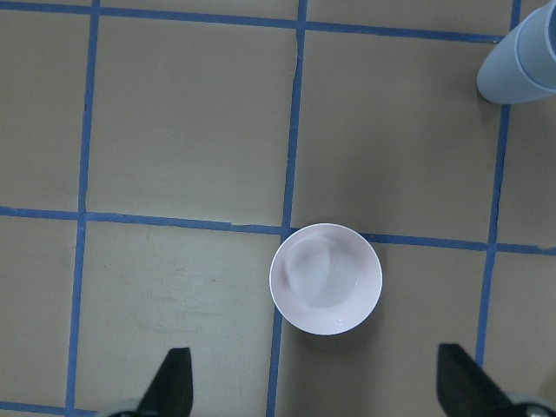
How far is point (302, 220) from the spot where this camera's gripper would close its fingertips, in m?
0.32

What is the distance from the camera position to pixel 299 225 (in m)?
0.48

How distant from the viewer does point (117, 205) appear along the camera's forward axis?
0.48m

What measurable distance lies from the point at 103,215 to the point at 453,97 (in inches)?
17.05

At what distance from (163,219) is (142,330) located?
0.448ft

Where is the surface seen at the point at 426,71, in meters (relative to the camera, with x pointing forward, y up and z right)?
(0.467, 0.161, 0.170)

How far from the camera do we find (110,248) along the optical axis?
480 mm

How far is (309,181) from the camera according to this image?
0.47 m

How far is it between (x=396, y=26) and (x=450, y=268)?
0.29 metres

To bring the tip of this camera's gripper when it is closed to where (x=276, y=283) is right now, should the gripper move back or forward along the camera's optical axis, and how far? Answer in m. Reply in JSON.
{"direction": "forward", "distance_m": 0.292}

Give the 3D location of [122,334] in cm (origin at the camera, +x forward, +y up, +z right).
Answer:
(48.4, -15.0, -18.9)

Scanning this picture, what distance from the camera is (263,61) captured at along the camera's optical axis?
1.542 ft

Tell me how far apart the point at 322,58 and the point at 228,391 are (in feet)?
1.34

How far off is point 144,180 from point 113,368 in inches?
9.08

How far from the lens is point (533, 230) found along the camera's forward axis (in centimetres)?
47.1

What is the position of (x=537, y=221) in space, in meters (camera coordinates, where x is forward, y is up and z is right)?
(0.471, -0.013, 0.301)

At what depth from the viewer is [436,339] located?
47.7 cm

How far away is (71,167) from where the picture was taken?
478 millimetres

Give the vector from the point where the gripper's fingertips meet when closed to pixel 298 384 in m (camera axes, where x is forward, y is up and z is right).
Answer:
(0.322, -0.151, 0.009)

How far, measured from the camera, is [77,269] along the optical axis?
48.2 centimetres

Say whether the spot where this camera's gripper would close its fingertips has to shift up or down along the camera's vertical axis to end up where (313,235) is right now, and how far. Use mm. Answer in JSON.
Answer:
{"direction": "up", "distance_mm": 28}

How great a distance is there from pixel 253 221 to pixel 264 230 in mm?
17
